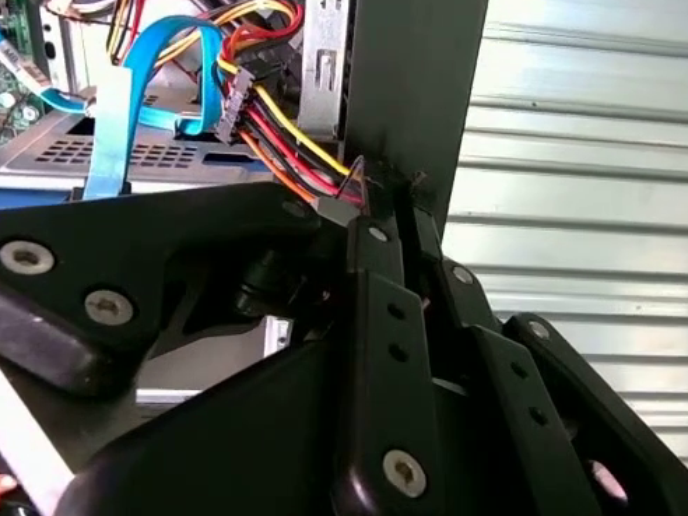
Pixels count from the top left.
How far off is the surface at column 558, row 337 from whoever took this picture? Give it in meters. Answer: 0.122
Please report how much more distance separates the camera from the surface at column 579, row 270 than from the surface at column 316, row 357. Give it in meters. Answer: 0.318
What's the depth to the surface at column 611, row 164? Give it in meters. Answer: 0.364
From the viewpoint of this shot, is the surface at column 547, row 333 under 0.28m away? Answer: Yes.
